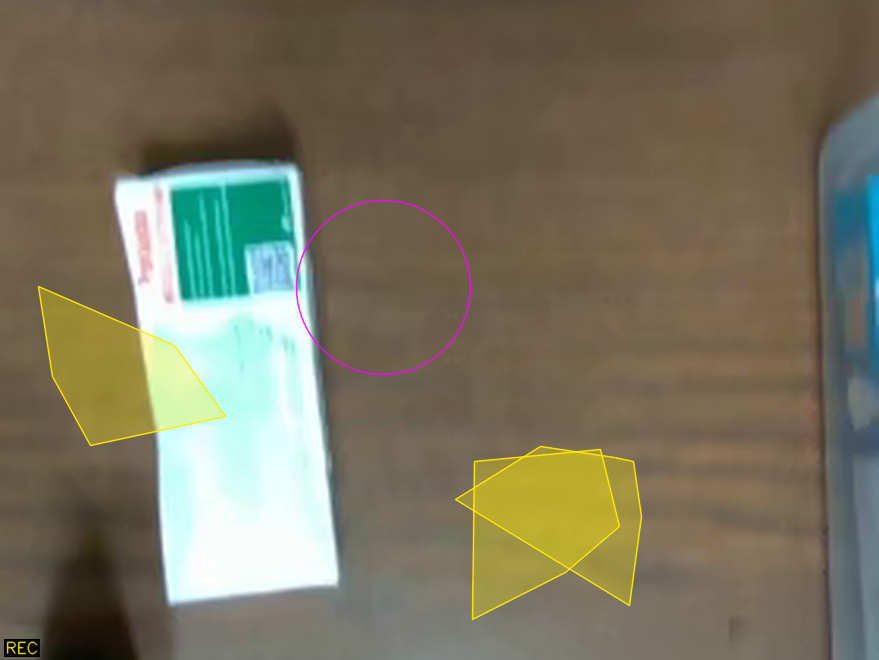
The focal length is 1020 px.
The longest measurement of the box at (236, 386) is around 12 cm.
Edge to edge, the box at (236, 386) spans 5 cm.
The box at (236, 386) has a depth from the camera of 29 cm.
